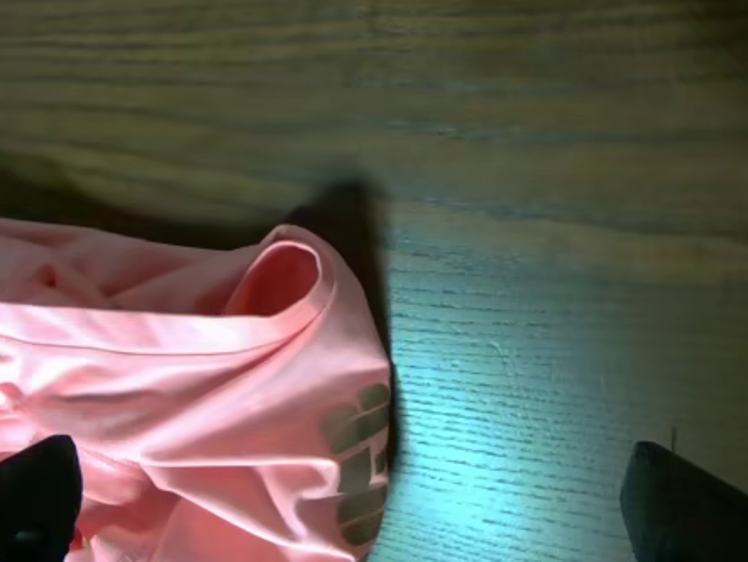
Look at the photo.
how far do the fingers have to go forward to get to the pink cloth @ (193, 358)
Approximately 3.8 in.

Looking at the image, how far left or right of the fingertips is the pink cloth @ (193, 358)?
It's 2.3 in to the left.

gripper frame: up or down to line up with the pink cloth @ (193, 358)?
The gripper should go down.

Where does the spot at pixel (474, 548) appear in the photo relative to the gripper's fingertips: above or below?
The spot at pixel (474, 548) appears below the gripper's fingertips in the photo.

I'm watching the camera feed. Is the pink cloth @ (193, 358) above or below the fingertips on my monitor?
In the image, the pink cloth @ (193, 358) is above the fingertips.

